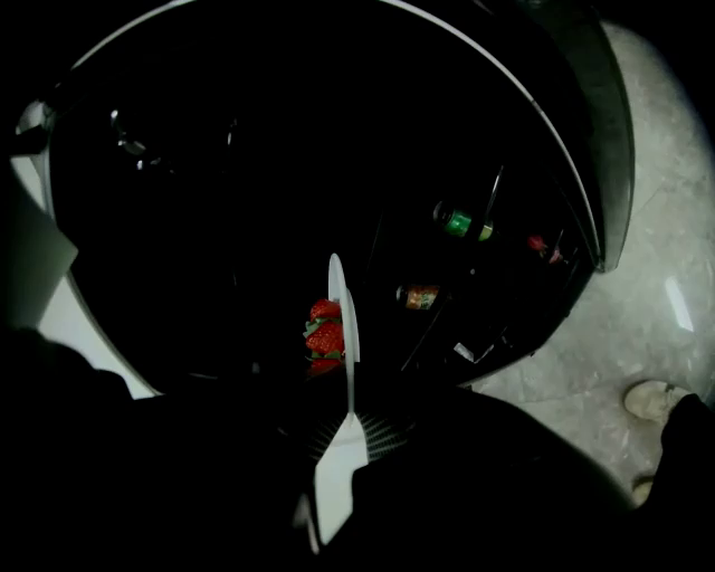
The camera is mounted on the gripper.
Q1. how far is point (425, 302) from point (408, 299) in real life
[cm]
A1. ~4.3 centimeters

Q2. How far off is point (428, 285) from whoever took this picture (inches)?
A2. ~14.7 inches

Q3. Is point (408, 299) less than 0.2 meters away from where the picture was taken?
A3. nope

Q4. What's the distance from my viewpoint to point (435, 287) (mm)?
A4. ~372 millimeters

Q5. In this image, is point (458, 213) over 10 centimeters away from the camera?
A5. yep

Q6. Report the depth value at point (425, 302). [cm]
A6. ~36.2 centimeters

